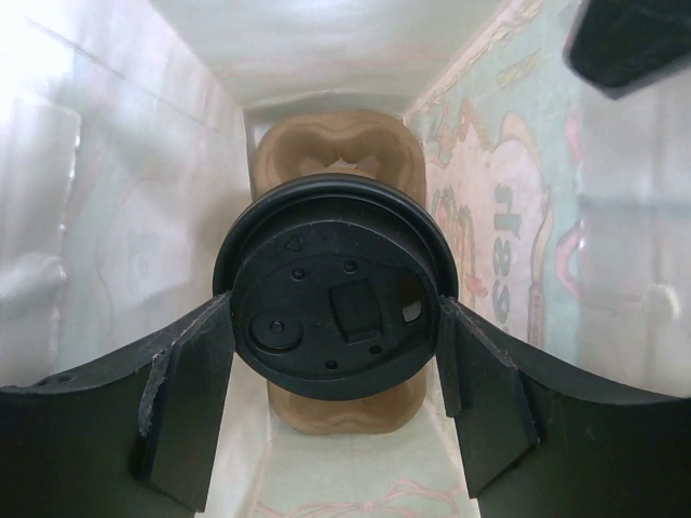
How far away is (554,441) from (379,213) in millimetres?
86

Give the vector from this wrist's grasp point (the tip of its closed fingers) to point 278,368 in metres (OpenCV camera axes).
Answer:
(-0.022, 0.021, 0.001)

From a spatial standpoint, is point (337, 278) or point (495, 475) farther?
point (337, 278)

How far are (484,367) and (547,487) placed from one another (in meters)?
0.03

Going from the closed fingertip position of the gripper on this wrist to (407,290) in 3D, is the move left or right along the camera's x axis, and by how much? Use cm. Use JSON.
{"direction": "right", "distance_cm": 2.3}

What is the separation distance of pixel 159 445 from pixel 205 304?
0.05 m

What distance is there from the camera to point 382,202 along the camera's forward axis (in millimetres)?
140

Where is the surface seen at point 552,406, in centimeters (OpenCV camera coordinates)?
(3.4, 2.5, 7.0)

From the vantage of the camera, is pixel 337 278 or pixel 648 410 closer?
pixel 648 410

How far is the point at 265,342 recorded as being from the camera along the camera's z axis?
0.15m

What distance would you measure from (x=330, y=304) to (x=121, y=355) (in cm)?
6.6

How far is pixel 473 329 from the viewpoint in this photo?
0.11 m

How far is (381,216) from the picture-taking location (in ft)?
0.45

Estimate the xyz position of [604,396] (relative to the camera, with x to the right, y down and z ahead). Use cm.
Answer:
(4.0, 2.2, 6.6)

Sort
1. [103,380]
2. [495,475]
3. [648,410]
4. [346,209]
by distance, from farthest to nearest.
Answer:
1. [346,209]
2. [495,475]
3. [103,380]
4. [648,410]

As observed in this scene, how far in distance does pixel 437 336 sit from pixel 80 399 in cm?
10.8

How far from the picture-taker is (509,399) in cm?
8.8

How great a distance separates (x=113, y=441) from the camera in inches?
2.74

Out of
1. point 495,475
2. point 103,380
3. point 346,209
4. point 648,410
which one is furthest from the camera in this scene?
point 346,209

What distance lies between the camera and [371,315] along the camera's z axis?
0.14 m

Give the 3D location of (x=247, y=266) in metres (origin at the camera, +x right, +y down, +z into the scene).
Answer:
(-0.032, 0.002, 0.135)

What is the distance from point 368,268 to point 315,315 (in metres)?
0.03

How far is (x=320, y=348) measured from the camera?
0.15 m

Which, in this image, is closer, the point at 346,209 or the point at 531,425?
the point at 531,425

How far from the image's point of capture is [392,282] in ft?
0.45

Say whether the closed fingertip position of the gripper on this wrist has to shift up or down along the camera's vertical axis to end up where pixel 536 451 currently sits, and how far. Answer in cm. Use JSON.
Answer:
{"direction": "down", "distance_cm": 1.7}

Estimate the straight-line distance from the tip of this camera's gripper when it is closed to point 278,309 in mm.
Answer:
22
